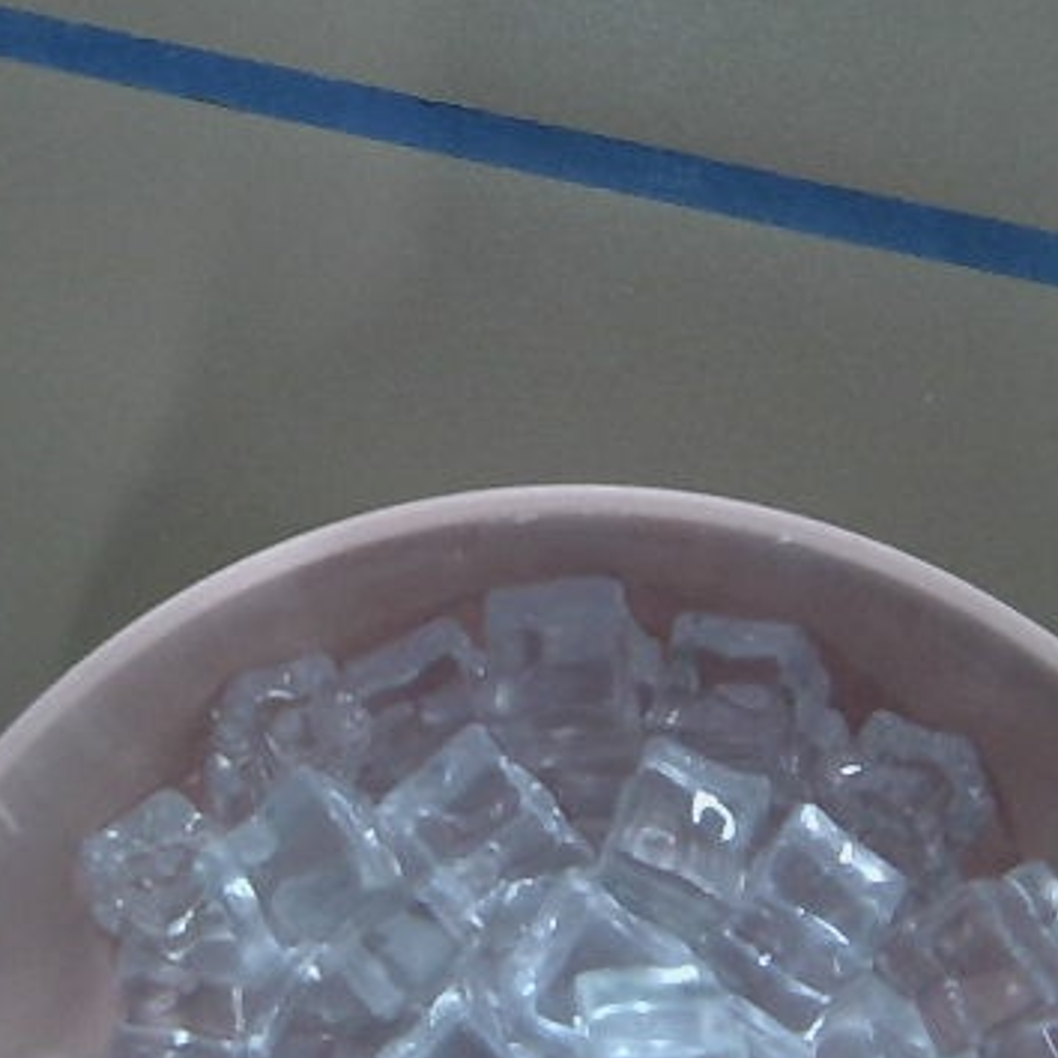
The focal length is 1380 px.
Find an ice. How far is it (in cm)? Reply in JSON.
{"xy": [1002, 948], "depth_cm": 21.3}
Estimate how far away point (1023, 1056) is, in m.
0.21
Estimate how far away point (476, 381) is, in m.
0.27
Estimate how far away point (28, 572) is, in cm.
27.5
